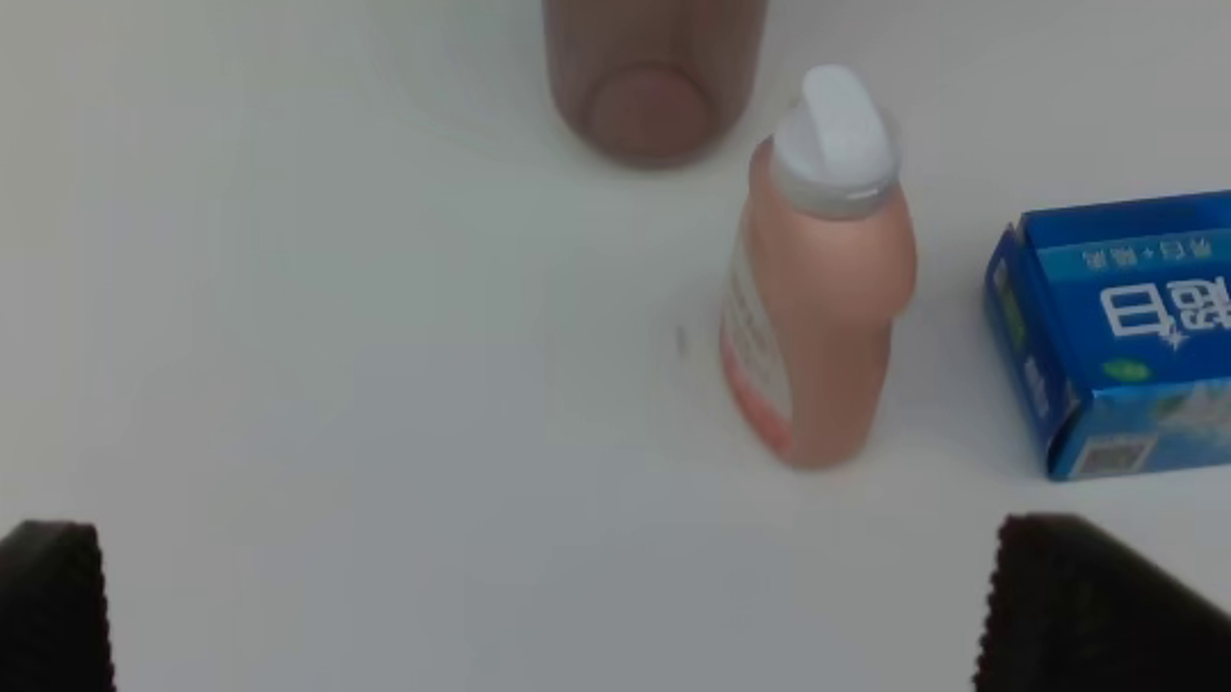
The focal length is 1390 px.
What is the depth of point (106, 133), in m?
0.464
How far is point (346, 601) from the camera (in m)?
0.368
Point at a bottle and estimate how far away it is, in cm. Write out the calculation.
Position in the image: (818, 288)
Edge pixels: (733, 250), (914, 286)
Size in the image = √((914 - 733)² + (286 - 250)²) = 185 px
Physical size ≈ 4.6 cm
Distance from the camera = focal length × physical size / size in the image = 1390 × 4.6 / 185 = 34.6 cm
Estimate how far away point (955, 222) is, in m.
0.434
